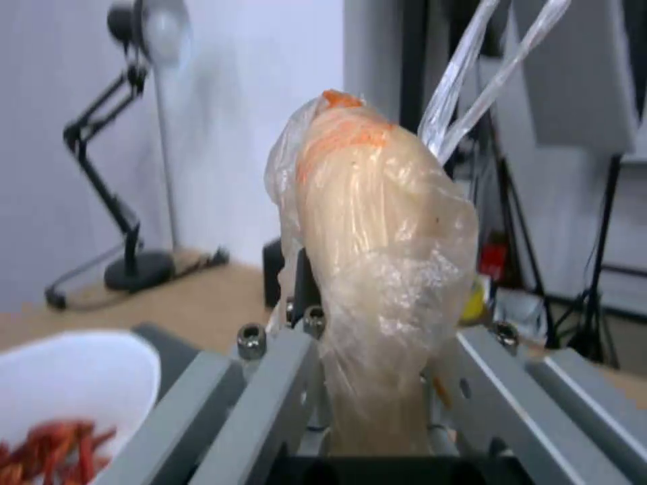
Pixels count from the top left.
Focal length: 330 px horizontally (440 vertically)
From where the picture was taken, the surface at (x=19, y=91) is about 84 centimeters away.
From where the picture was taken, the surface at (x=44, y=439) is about 32 centimeters away.
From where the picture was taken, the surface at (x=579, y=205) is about 221 centimeters away.
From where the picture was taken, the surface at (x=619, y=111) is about 114 centimeters away.
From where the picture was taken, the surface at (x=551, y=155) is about 223 centimeters away.
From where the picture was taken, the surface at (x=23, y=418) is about 32 centimeters away.
